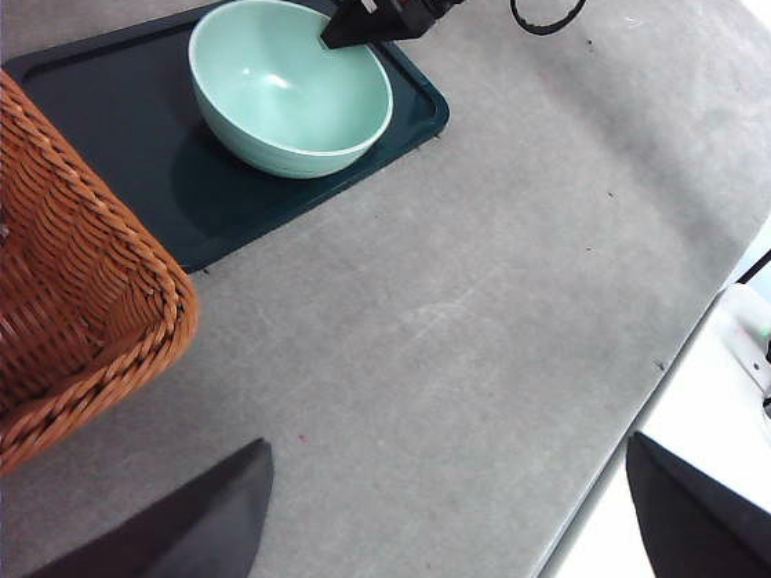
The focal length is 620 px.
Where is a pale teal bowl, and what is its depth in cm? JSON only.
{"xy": [295, 105], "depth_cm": 43.6}
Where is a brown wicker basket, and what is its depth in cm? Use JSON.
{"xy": [97, 301], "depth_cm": 30.6}
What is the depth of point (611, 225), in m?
0.533
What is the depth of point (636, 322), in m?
0.492
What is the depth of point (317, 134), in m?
0.431
